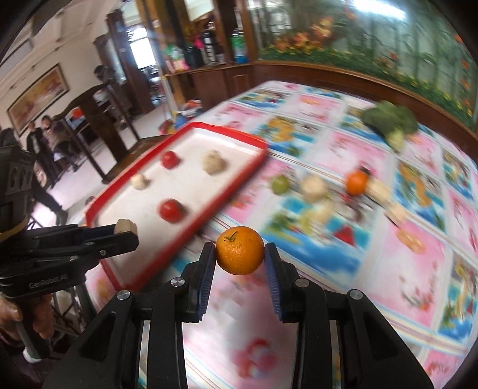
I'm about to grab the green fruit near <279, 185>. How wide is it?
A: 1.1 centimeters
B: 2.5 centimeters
B: 2.5 centimeters
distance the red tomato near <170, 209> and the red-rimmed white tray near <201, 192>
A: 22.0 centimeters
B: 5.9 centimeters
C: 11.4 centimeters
B: 5.9 centimeters
